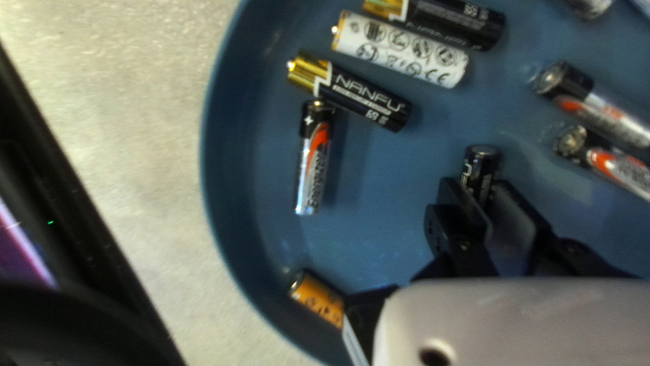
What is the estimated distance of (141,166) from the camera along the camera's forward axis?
16.9cm

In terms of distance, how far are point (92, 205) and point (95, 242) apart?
0.023 metres

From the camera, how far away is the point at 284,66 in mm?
139

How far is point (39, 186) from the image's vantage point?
17.3cm

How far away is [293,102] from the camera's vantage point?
0.486ft

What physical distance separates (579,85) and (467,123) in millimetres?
41

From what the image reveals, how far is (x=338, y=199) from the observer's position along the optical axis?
0.169 metres

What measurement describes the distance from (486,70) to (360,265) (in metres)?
0.108

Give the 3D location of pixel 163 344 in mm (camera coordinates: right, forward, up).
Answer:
(-98, 224, -104)

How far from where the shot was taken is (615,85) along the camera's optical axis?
14.1 cm

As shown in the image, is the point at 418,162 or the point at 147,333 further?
the point at 147,333

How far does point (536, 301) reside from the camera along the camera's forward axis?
2.86 inches

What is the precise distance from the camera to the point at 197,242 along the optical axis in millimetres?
187

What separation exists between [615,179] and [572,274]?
0.073m

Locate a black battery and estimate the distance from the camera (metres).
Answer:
(482, 162), 0.145 metres

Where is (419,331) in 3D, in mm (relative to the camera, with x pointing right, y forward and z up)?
(19, 68, -29)

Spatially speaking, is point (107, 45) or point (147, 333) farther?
point (147, 333)

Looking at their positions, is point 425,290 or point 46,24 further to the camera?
point 46,24
